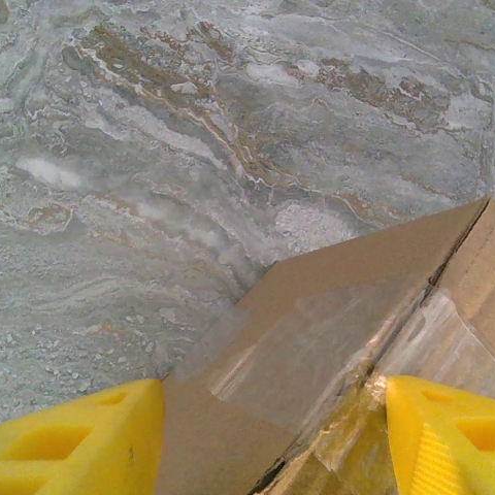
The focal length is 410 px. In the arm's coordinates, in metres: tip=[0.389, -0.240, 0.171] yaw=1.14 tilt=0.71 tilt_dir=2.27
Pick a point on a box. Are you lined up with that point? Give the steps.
Box: pixel (242, 425)
Going straight down, the gripper lands at: (182, 356)
Offset right in the image ≈ 0.001 m
Offset up in the image ≈ -0.012 m
Image right, in the arm's axes = (cos(yaw), sin(yaw)) = (cos(1.14), sin(1.14)) = (0.418, 0.909)
Image up, in the arm's axes = (-sin(yaw), cos(yaw)) = (-0.909, 0.418)
Move = offset right × image right + offset up × image up = 0.001 × (0.418, 0.909) + (-0.012) × (-0.909, 0.418) = (0.011, -0.004) m
Target = tip + move = (0.389, -0.240) + (0.011, -0.004) = (0.400, -0.244) m
Length of the move = √(0.011² + (-0.004)²) = 0.012 m
Lined up (within 0.02 m)? 0.012 < 0.02, so yes
